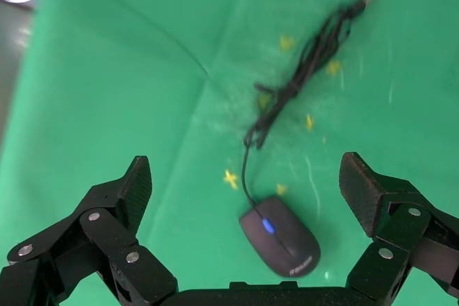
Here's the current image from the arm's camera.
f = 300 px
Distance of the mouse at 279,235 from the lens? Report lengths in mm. Somewhere near 315 mm.
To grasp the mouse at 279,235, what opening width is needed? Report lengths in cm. About 5.8 cm, judging by the image.
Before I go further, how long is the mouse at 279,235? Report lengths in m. I make the mouse at 279,235 about 0.095 m.
